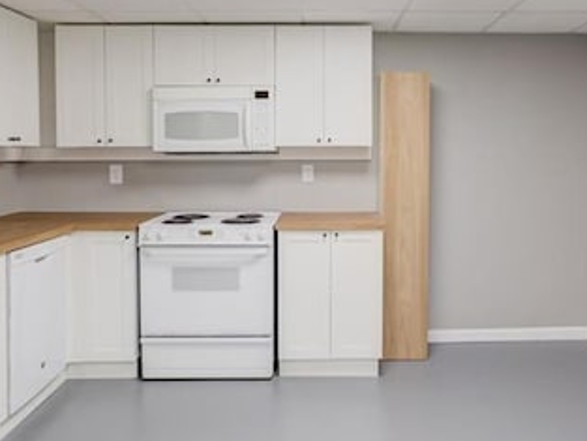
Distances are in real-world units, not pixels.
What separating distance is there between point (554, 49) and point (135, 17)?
3032 mm

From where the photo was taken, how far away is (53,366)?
334 cm

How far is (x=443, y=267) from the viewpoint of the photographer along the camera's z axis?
410 centimetres

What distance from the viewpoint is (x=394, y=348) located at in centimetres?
384

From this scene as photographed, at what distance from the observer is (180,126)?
3.63m

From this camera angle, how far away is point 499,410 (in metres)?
3.07

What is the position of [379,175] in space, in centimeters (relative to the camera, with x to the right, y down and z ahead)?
(63, -34, 387)

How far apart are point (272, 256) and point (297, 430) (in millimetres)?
1052

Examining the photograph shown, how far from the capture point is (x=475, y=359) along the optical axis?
3805 millimetres

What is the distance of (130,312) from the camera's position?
3.54 metres

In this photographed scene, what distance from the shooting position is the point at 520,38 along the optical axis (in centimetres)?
389

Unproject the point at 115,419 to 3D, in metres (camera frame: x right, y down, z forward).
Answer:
(-0.95, 1.05, 3.05)

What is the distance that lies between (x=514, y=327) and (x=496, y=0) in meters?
2.43

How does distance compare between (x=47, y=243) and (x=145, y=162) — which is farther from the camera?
(x=145, y=162)

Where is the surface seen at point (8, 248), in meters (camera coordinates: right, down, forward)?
(-1.44, 0.13, 2.82)

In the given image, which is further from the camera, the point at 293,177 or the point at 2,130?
the point at 293,177

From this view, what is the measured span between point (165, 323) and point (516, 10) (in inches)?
115

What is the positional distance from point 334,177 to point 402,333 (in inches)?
47.6

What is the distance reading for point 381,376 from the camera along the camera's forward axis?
3575 mm

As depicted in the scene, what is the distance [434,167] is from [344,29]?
1.24 m
